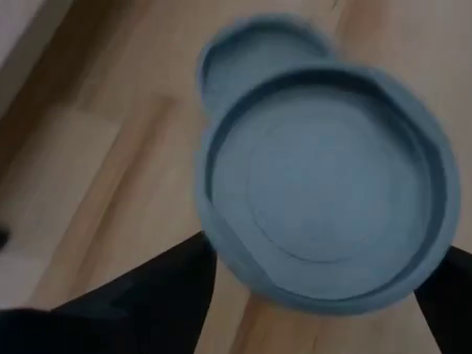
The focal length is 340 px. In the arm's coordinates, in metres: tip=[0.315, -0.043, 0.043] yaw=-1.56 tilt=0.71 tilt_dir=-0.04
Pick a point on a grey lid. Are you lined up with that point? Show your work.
Grey lid: at (328, 179)
Going straight down, the gripper lands at: (318, 250)
Error right in the image ~ -0.001 m
Error up in the image ~ 0.013 m
Image right, in the arm's axes = (cos(yaw), sin(yaw)) = (cos(-1.56), sin(-1.56)) = (0.011, -1.000)
Image up, in the arm's axes = (-sin(yaw), cos(yaw)) = (1.000, 0.011)
Move = error right * image right + error up * image up = -0.001 * (0.011, -1.000) + 0.013 * (1.000, 0.011) = (0.013, 0.001) m
New position = tip + move = (0.315, -0.043) + (0.013, 0.001) = (0.328, -0.042) m
Distance to move = sqrt(0.013**2 + 0.001**2) = 0.013 m
Lined up (within 0.02 m)? 0.013 < 0.02, so yes
